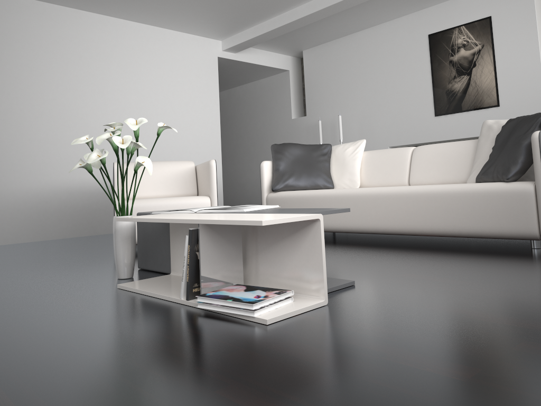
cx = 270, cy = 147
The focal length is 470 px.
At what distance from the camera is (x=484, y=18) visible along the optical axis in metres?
5.14

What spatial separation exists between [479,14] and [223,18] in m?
2.94

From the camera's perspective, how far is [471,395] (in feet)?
2.93

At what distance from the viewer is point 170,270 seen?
7.77 feet

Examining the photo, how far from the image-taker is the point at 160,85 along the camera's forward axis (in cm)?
579

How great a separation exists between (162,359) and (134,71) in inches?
190

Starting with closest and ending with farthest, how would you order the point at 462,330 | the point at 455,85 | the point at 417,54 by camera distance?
the point at 462,330
the point at 455,85
the point at 417,54

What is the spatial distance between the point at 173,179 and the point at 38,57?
7.01 ft

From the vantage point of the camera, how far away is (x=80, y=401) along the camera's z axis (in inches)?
37.4

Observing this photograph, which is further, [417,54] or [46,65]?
[417,54]

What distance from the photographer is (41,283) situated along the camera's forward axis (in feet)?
7.57

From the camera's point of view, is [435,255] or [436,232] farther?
[436,232]

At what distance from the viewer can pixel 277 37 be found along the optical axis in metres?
6.49

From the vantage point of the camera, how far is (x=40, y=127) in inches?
189

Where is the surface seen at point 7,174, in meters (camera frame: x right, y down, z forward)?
(-2.57, 0.27, 4.54)

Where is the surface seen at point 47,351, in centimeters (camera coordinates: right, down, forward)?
(-61, 56, 127)

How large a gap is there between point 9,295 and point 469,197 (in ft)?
8.18

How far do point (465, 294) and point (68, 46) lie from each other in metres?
4.75

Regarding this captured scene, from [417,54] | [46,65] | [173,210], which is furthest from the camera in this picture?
[417,54]

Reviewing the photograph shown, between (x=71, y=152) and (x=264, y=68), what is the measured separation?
3285 millimetres

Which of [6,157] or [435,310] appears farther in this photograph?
[6,157]

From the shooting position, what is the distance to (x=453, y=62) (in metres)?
5.39

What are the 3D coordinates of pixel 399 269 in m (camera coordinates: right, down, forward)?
(0.61, 0.58, 2.20)
